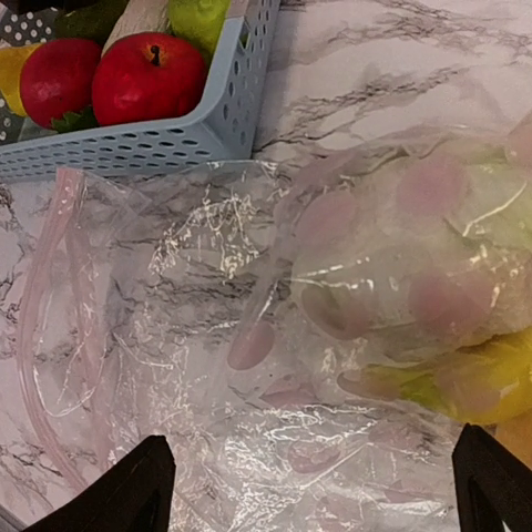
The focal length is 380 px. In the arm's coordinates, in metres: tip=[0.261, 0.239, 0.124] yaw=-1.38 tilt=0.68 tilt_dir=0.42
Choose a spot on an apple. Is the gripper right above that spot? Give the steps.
Apple: pixel (57, 72)
Spot straight below the gripper: (349, 393)
Offset right in the image: about -0.194 m
Offset up in the image: about 0.211 m
Image right, in the arm's axes = (cos(yaw), sin(yaw)) = (cos(-1.38), sin(-1.38)) = (0.190, -0.982)
Image up, in the arm's axes = (-sin(yaw), cos(yaw)) = (0.982, 0.190)
Move = offset right * image right + offset up * image up = -0.194 * (0.190, -0.982) + 0.211 * (0.982, 0.190) = (0.170, 0.231) m
New position = tip + move = (0.261, 0.239) + (0.170, 0.231) = (0.431, 0.470) m
Distance to move = sqrt(0.170^2 + 0.231^2) = 0.287 m
Lined up (within 0.02 m)? 0.287 >= 0.02, so no
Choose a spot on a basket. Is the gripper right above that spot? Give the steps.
Basket: pixel (217, 132)
Spot straight below the gripper: (349, 393)
Offset right in the image: about -0.058 m
Offset up in the image: about 0.132 m
Image right, in the arm's axes = (cos(yaw), sin(yaw)) = (cos(-1.38), sin(-1.38)) = (0.190, -0.982)
Image up, in the arm's axes = (-sin(yaw), cos(yaw)) = (0.982, 0.190)
Move = offset right * image right + offset up * image up = -0.058 * (0.190, -0.982) + 0.132 * (0.982, 0.190) = (0.119, 0.082) m
New position = tip + move = (0.261, 0.239) + (0.119, 0.082) = (0.380, 0.321) m
Distance to move = sqrt(0.119^2 + 0.082^2) = 0.145 m
Lined up (within 0.02 m)? 0.145 >= 0.02, so no
